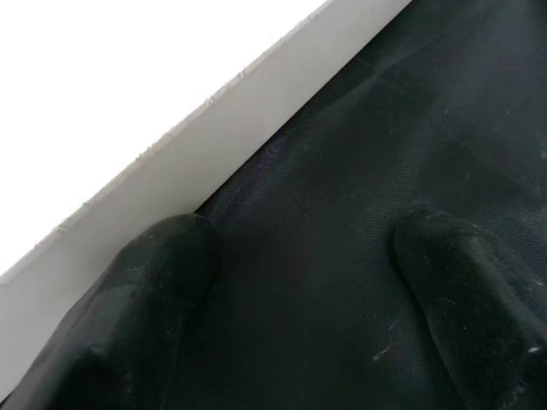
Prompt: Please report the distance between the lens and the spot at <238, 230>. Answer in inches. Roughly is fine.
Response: Estimated at 4 in.

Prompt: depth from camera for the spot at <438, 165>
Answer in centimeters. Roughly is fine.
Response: The camera is 11 cm from the spot at <438, 165>.

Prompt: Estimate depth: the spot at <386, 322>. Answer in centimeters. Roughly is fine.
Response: Somewhere near 9 cm.

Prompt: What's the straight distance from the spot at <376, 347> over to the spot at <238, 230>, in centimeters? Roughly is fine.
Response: About 5 cm.

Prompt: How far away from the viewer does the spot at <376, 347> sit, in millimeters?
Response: The spot at <376, 347> sits about 90 mm away.

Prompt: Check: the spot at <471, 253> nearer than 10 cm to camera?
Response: yes

